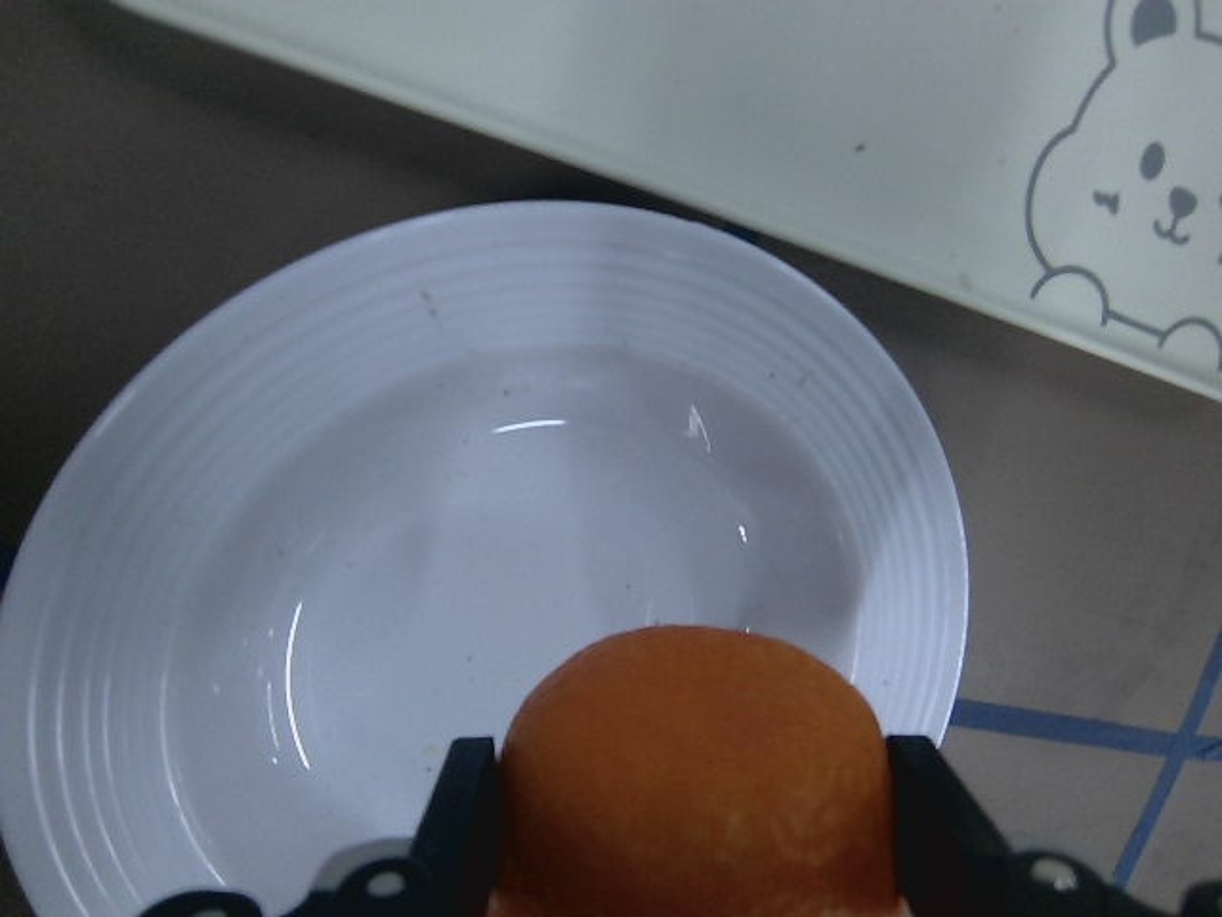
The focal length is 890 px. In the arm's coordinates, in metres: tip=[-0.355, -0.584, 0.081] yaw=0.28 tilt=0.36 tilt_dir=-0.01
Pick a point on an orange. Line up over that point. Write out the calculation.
Orange: at (697, 768)
Where the gripper would land: (572, 634)
Offset right in the picture: about -0.008 m (measured in the arm's xy plane; from this camera angle, the point appears right of the landing spot)
Offset up in the picture: about 0.018 m (measured in the arm's xy plane; from this camera angle, the point appears below the landing spot)
Picture right, in the arm's axes = (cos(yaw), sin(yaw)) = (cos(0.28), sin(0.28)) = (0.961, 0.276)
Picture up, in the arm's axes = (-sin(yaw), cos(yaw)) = (-0.276, 0.961)
Move = offset right * picture right + offset up * picture up = -0.008 * (0.961, 0.276) + 0.018 * (-0.276, 0.961) = (-0.013, 0.015) m
Goal = tip + move = (-0.355, -0.584) + (-0.013, 0.015) = (-0.368, -0.569) m
Distance to move = sqrt((-0.013)^2 + 0.015^2) = 0.01985 m
Already lined up (within 0.02 m)? 0.01985 < 0.02, so yes
